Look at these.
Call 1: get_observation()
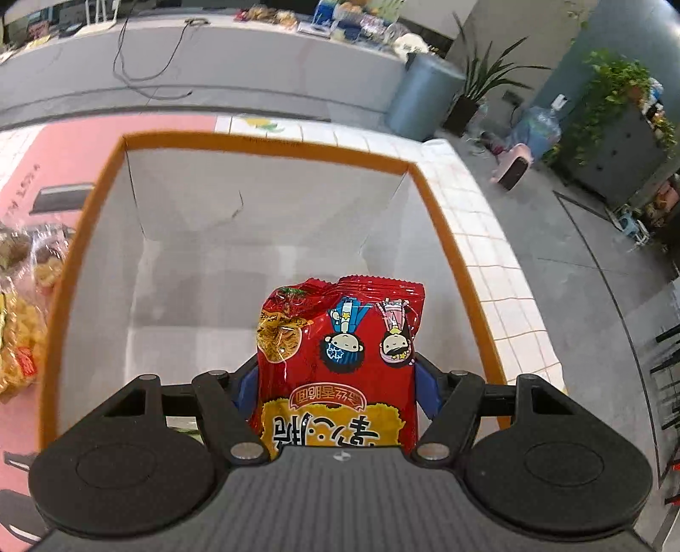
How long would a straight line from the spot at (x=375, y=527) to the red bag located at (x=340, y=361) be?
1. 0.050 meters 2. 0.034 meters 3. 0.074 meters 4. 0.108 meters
3
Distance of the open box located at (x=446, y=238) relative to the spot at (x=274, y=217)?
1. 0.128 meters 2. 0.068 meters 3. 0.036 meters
1
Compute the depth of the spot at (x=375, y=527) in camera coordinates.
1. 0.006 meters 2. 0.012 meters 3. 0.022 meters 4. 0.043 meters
4
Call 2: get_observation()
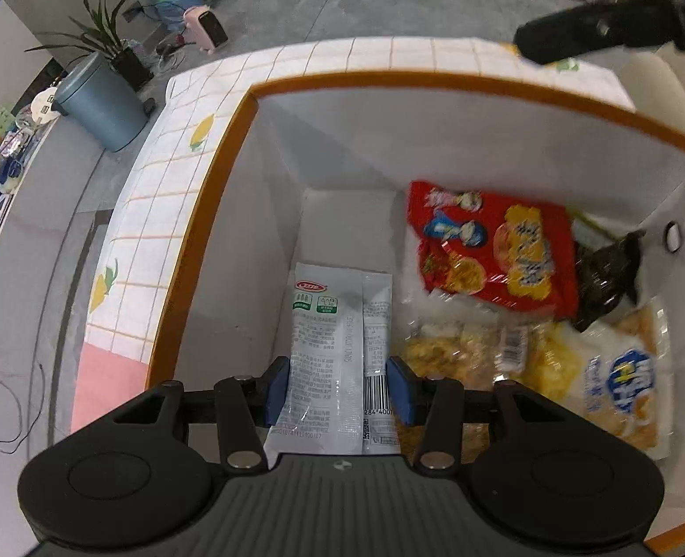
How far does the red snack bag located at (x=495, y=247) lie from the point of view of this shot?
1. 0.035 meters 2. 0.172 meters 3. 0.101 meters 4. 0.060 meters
2
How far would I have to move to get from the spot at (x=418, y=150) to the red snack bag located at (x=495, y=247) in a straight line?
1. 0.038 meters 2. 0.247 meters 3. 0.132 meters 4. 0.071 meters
4
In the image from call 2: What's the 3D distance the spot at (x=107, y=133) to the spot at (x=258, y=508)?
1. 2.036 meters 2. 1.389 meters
2
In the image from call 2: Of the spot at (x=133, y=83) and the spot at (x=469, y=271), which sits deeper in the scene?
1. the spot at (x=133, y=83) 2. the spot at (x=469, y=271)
1
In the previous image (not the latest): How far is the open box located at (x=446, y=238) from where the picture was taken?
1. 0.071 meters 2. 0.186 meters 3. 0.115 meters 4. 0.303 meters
2
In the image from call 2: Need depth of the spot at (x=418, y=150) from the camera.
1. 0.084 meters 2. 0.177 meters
2
